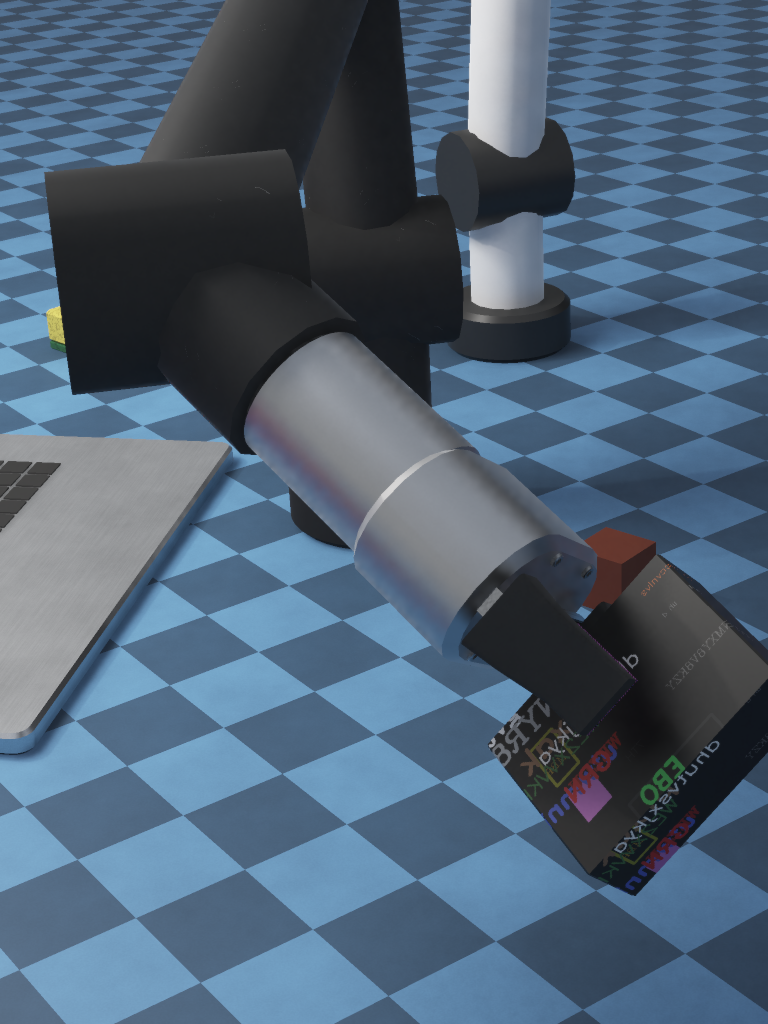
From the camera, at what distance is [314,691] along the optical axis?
3.059 ft

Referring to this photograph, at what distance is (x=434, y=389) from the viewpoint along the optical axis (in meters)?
1.29

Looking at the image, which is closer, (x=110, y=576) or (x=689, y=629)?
(x=689, y=629)

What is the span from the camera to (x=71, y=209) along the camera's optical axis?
0.67 meters

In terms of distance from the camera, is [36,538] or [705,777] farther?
[36,538]

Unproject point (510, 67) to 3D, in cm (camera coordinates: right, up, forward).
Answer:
(8.4, 29.5, 125.1)

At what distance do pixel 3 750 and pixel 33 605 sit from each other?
0.13 m

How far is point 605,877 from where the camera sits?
0.59 metres

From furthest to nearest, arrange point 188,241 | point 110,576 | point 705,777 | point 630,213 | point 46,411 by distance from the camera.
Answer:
point 630,213 > point 46,411 > point 110,576 > point 188,241 > point 705,777

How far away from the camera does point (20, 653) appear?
0.96 meters

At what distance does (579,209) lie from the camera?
1.67 metres

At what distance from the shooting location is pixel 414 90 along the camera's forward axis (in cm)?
213.9

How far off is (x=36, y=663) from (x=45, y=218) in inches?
34.24

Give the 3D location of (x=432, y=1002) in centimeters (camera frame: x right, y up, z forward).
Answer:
(1.8, -18.6, 71.7)

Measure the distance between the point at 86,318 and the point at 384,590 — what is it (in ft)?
0.49

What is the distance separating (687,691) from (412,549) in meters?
0.10

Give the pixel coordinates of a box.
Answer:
(650,733)

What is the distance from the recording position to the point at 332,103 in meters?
1.01
